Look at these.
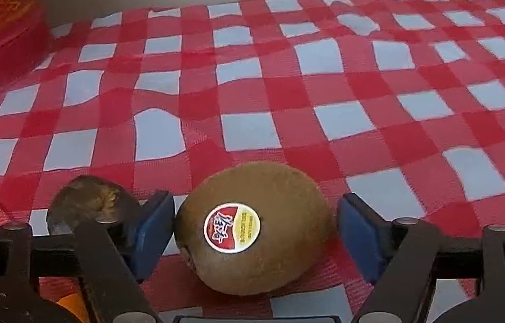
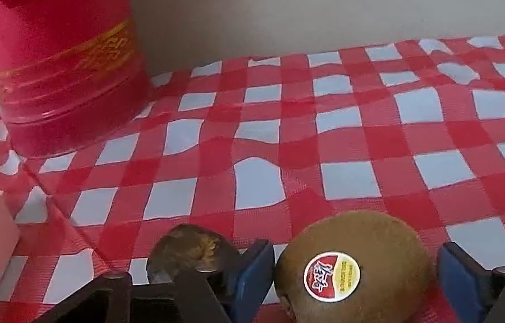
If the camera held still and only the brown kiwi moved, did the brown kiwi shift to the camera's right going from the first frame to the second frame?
yes

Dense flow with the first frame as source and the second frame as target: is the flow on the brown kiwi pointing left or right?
right

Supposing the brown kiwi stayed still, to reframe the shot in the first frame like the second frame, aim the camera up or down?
up

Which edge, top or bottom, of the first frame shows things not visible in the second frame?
bottom

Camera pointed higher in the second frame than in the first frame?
yes

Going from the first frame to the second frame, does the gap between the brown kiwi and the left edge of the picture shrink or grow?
grow

